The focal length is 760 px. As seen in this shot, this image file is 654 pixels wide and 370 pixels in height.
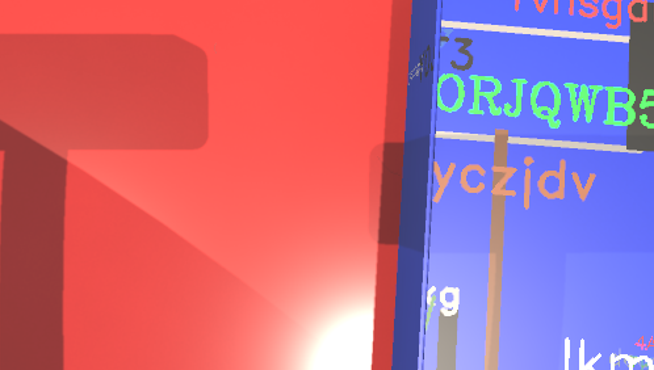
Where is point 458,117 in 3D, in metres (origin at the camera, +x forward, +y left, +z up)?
(0.179, -0.031, 0.016)

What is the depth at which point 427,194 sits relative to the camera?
0.18 metres

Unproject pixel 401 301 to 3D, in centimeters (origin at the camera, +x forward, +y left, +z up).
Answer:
(19.8, -1.9, -3.0)

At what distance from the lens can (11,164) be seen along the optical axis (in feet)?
0.65

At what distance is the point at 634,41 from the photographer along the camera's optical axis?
18.5cm

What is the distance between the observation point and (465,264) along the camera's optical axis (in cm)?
17.6

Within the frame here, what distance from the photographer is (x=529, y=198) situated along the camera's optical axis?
179 millimetres

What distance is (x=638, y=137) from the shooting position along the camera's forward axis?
0.18 metres

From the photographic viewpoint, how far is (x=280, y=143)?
0.21 m

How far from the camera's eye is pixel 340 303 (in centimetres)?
20.4

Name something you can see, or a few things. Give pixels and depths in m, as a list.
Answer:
- book (620, 238): 0.180 m
